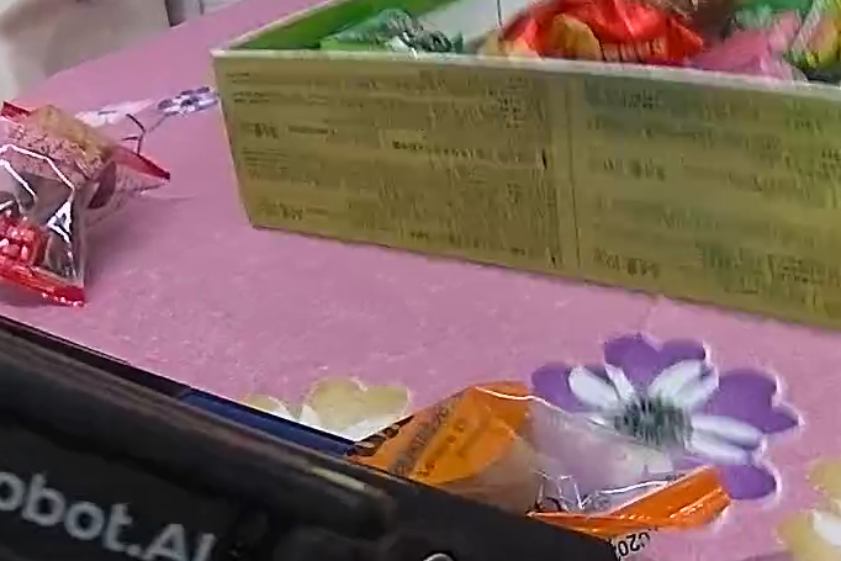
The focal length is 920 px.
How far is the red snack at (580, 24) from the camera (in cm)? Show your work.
Physical span ≈ 5.8 cm
Edge pixels: (512, 20), (697, 31)
Span in pixels = √((697 − 512)² + (31 − 20)²) = 185 px
Depth = focal length × physical span / span in pixels = 920 × 5.8 / 185 = 28.8 cm
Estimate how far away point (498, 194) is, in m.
0.274
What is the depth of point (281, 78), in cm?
28.8
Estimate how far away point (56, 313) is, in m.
0.298
